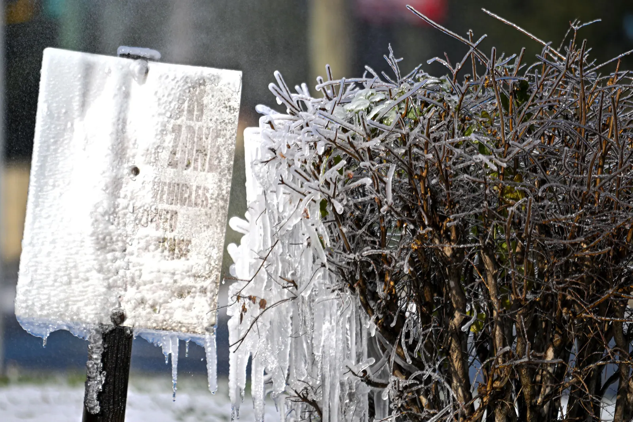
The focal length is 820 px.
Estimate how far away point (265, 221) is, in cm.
113.6
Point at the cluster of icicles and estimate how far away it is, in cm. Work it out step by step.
Pixel: (144, 333)
Endpoints: (23, 328), (217, 360)
Span in pixels = sqrt((217 - 23)^2 + (360 - 328)^2) = 197 px
Real span: about 30.5 cm
Depth = focal length * real span / span in pixels = 820 * 30.5 / 197 = 127.0 cm
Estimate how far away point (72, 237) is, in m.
1.264
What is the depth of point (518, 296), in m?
0.999
